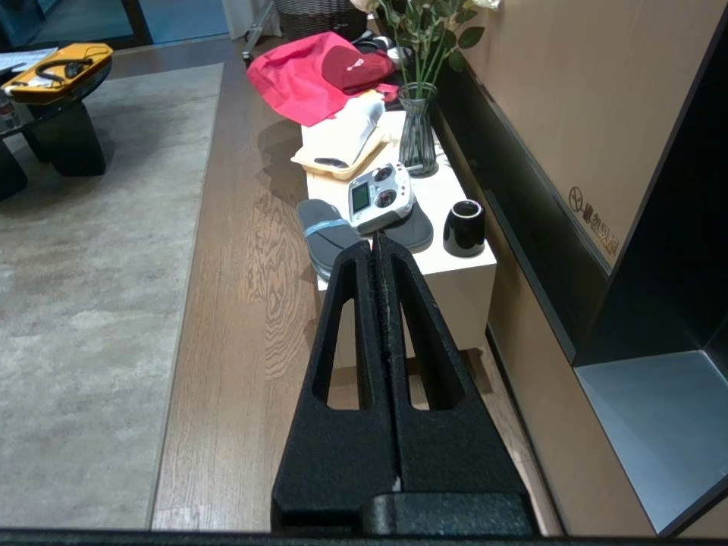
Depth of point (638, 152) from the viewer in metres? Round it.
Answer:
0.7 metres
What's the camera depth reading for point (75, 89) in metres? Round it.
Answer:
1.8 metres
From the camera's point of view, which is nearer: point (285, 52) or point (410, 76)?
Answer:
point (410, 76)
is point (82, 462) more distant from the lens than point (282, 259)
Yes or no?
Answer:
no
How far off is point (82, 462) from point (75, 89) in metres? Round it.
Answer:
1.4 metres
